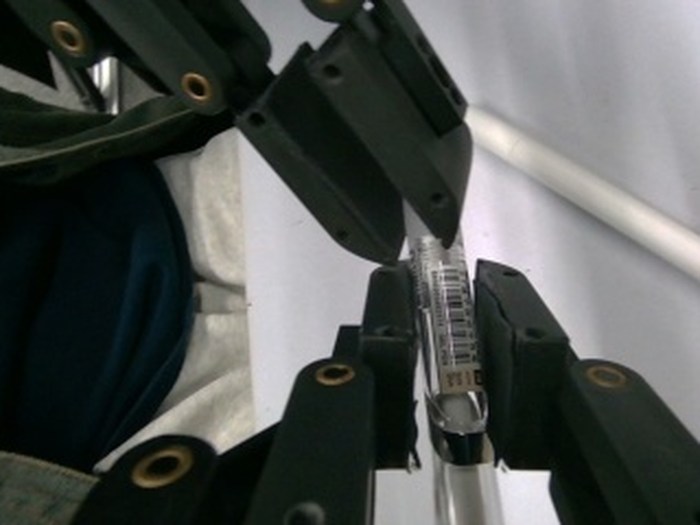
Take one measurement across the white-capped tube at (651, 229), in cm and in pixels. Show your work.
Real size ≈ 1.2 cm
Endpoints: (643, 245), (662, 213)
Size in the image = √((662 − 643)² + (245 − 213)²) = 37 px
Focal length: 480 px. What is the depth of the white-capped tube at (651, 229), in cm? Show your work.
Depth = focal length × real size / size in the image = 480 × 1.2 / 37 = 15.6 cm
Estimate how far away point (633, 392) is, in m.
0.064
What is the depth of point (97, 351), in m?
0.327
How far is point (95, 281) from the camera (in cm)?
33.9
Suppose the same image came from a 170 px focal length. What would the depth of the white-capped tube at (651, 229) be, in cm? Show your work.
Depth = focal length × real size / size in the image = 170 × 1.2 / 37 = 5.5 cm
